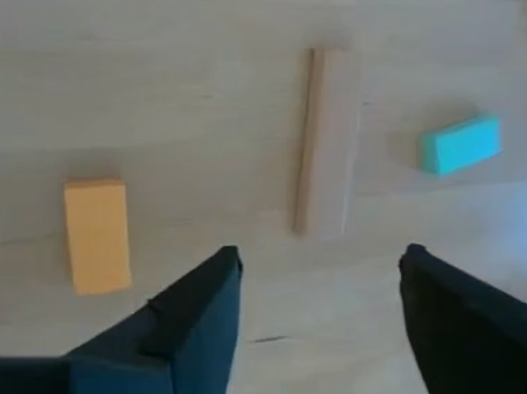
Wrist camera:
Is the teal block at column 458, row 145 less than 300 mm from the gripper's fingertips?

yes

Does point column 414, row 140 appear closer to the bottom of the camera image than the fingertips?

no

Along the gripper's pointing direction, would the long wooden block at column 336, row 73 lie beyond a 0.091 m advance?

yes

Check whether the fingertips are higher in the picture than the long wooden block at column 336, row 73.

no

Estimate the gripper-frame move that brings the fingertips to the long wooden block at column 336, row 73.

right: 3.0 cm, up: 2.9 cm, forward: 19.3 cm

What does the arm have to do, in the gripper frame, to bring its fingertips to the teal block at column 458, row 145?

right: 12.6 cm, down: 2.5 cm, forward: 22.3 cm

